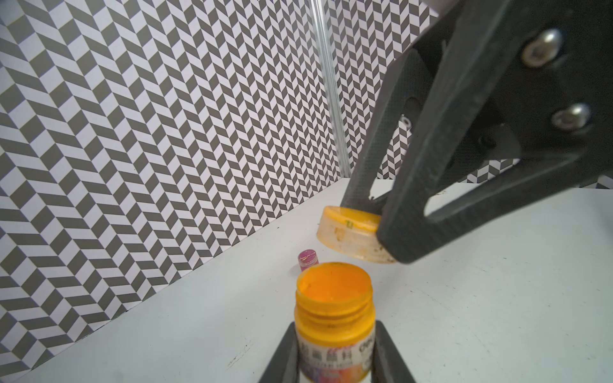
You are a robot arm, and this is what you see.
### Is the point at x=230, y=263 in front of the point at x=287, y=82, as seen from the camera? True or false?
True.

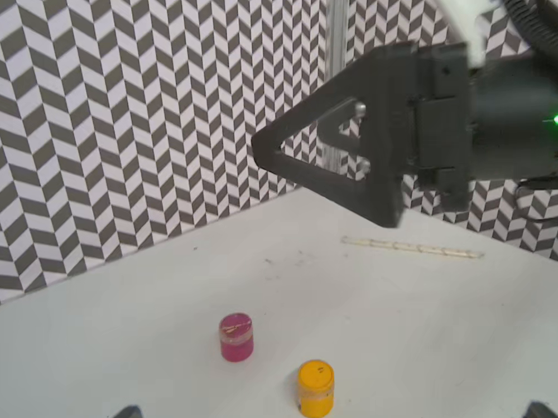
### Is the point at x=30, y=346 in front of the point at x=115, y=82, as seen from the camera? True or false?
True.

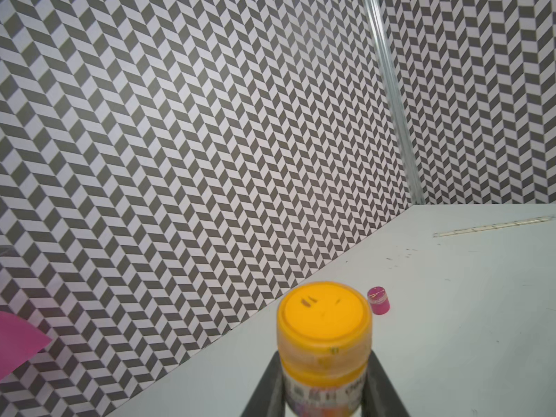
### Is the point at x=451, y=403 in front of the point at x=270, y=143, as seen from the camera? True or false?
True.

